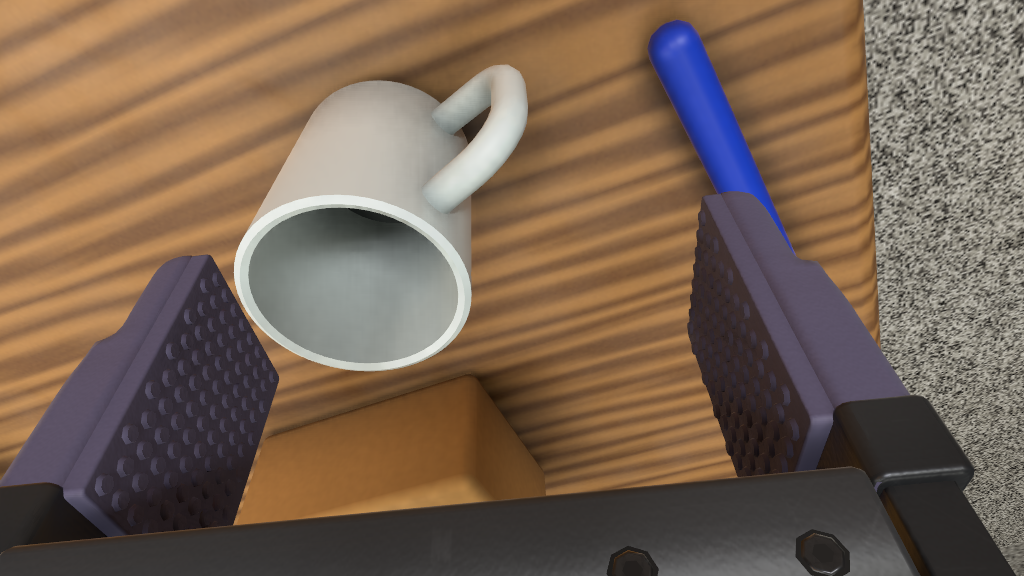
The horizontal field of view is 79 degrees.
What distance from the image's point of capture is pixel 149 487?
9.5 centimetres

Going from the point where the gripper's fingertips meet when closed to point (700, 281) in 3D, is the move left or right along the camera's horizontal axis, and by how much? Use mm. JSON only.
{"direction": "right", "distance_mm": 47}

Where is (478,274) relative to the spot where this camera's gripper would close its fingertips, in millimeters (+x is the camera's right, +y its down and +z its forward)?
(-6, -8, 163)

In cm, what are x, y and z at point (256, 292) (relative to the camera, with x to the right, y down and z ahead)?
(-7.8, 0.1, 19.0)

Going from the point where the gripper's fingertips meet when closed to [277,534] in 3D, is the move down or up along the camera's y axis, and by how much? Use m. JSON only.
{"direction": "down", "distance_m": 0.025}

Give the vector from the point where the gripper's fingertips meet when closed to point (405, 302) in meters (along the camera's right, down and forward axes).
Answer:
(-0.030, 0.004, 0.096)

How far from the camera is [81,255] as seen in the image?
0.919ft

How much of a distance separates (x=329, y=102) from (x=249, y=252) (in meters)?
0.07

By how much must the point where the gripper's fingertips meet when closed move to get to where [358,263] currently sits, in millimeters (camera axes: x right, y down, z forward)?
(-51, -11, 111)

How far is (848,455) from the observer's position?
74mm

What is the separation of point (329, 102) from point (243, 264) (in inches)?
2.95

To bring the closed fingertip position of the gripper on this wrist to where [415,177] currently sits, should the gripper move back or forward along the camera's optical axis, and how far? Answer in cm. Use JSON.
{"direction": "forward", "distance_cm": 5.2}

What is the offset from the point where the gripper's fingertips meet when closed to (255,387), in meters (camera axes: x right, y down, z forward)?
(-0.045, 0.020, 0.001)

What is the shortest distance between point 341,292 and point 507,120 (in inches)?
3.79

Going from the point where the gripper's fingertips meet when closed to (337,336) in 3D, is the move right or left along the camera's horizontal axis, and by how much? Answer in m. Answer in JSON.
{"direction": "left", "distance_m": 0.051}

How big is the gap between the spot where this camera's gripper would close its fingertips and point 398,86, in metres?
0.12

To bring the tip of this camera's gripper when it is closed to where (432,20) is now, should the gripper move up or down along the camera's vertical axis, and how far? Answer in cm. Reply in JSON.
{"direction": "up", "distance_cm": 9.6}

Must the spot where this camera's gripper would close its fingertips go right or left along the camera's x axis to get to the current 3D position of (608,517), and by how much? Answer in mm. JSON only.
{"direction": "right", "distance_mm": 19}

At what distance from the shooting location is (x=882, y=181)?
1252 mm

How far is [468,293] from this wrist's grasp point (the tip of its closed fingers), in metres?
0.06
